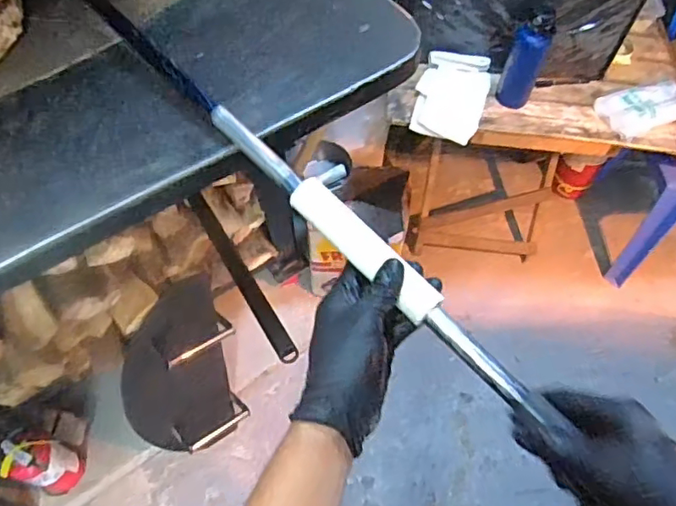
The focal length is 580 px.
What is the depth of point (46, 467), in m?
1.22
